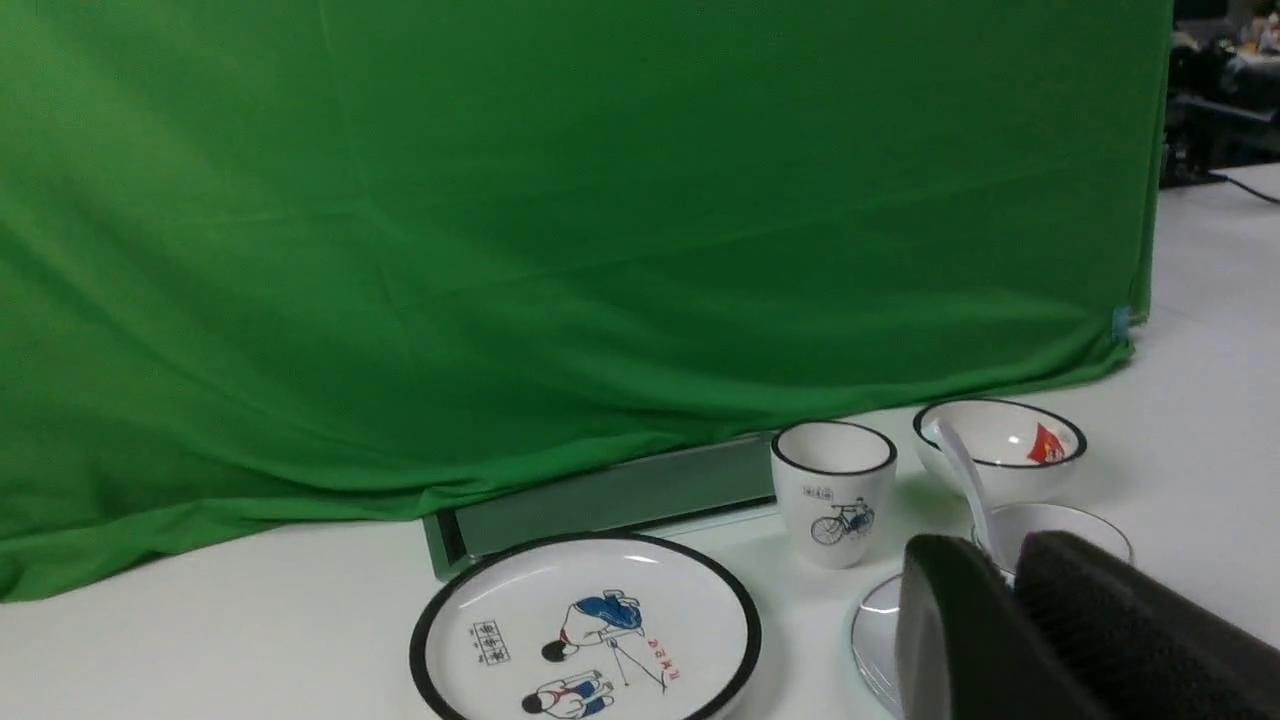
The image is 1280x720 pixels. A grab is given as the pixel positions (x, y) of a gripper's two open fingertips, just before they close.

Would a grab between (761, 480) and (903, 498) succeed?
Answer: Yes

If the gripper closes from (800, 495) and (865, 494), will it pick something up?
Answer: No

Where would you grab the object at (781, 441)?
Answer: [[760, 482], [904, 495]]

